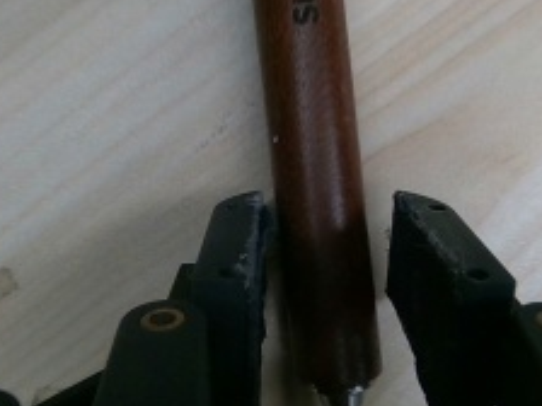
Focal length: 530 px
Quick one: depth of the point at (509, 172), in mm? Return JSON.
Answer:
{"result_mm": 117}
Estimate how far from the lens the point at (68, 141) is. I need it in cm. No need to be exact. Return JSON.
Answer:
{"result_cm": 12}
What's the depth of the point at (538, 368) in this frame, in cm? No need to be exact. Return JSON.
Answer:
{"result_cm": 6}
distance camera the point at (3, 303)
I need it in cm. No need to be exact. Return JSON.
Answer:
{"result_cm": 12}
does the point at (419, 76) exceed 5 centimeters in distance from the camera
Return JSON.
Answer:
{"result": true}
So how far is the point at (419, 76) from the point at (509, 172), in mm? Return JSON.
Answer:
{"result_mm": 30}
